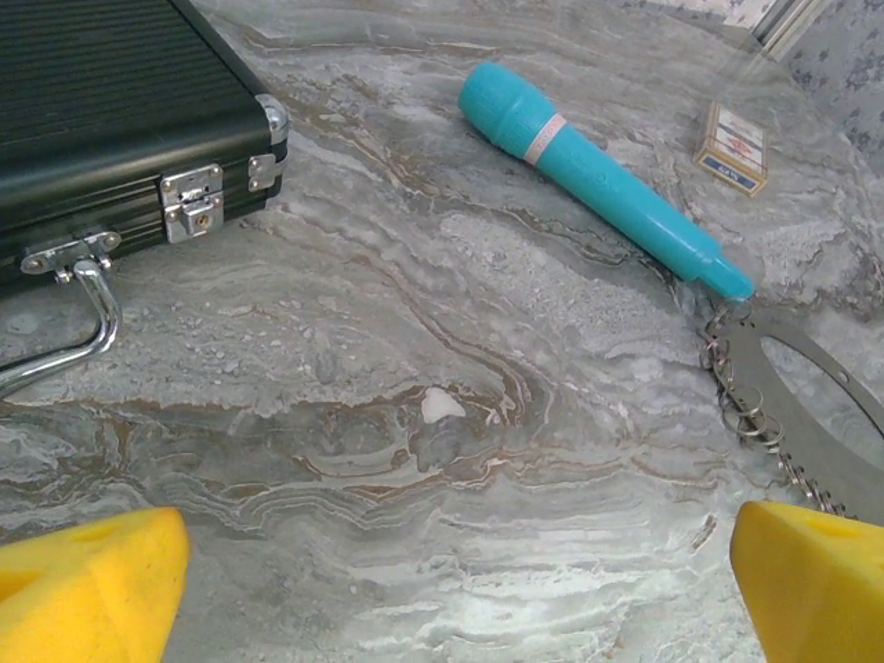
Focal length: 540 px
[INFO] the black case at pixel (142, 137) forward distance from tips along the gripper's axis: 0.151 meters.
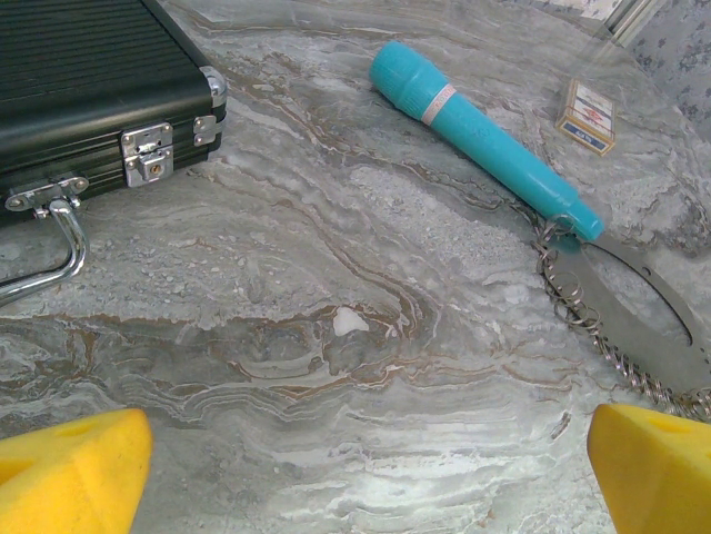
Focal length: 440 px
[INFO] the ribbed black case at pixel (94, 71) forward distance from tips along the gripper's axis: 0.160 meters.
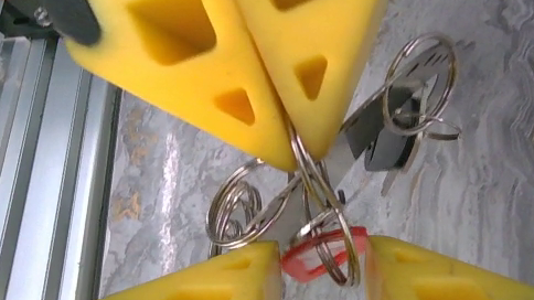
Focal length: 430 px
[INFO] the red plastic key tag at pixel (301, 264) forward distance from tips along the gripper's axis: 0.016 meters.
